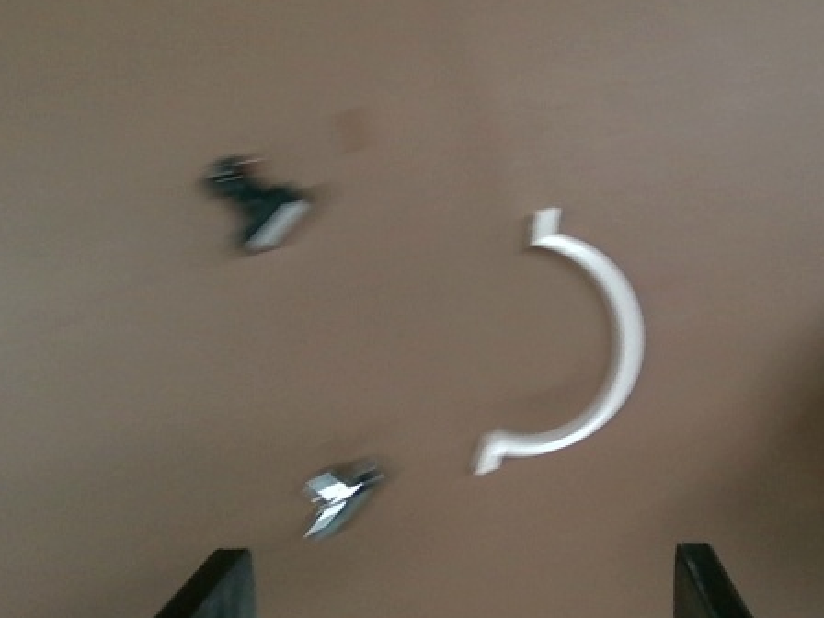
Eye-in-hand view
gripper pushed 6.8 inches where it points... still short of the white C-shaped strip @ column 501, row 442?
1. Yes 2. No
1
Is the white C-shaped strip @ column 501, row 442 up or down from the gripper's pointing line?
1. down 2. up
1
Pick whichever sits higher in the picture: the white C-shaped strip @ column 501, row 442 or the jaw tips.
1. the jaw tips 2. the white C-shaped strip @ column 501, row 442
2
